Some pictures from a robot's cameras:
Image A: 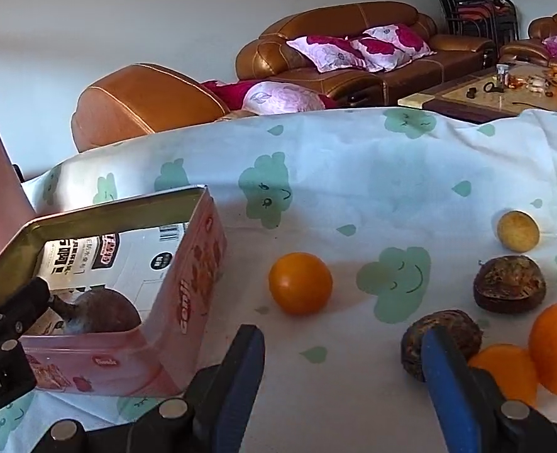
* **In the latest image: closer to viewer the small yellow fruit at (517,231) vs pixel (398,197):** The small yellow fruit at (517,231)
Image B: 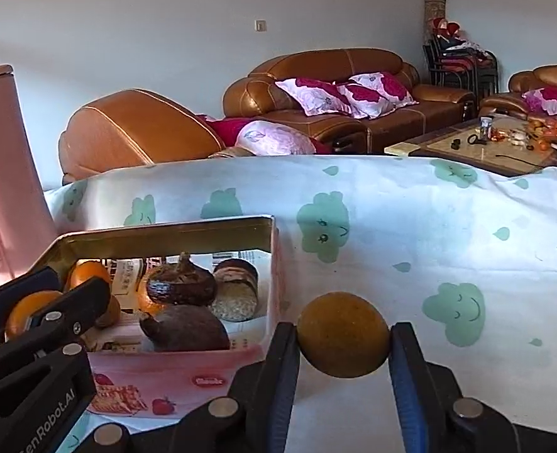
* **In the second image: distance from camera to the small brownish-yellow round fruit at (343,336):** 0.109 meters
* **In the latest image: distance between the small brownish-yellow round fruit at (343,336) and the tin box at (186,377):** 0.101 meters
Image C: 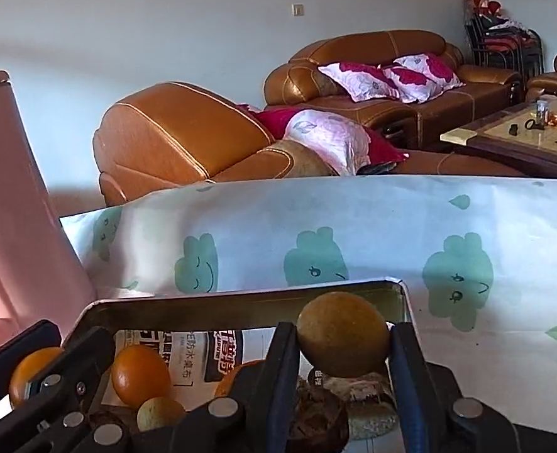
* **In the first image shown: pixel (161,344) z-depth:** 0.177 meters
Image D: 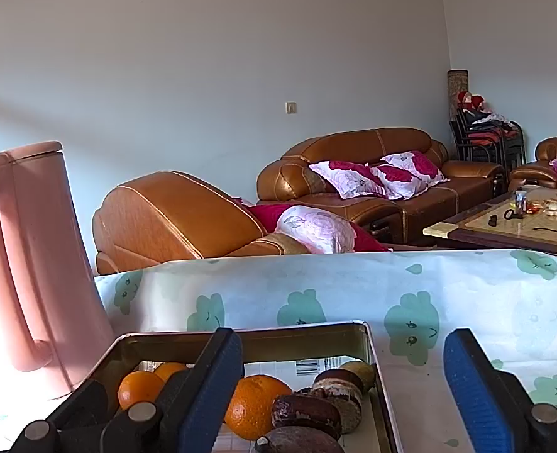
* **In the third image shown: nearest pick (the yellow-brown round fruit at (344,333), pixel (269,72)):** The yellow-brown round fruit at (344,333)
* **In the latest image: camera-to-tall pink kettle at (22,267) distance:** 0.266 meters
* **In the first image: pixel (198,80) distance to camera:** 2.512 meters
